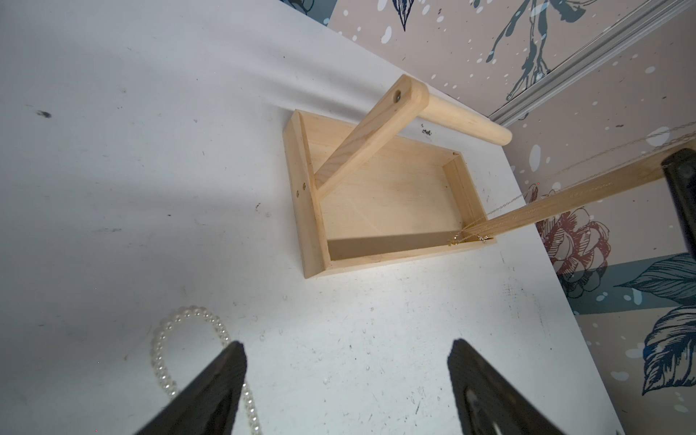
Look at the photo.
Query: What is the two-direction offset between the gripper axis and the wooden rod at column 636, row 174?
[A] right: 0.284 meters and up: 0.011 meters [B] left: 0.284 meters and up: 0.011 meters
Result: A
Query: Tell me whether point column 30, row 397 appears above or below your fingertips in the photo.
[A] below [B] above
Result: A
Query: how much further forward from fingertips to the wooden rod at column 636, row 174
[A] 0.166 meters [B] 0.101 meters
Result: A
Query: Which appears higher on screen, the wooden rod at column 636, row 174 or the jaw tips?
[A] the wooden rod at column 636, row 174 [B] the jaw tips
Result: A
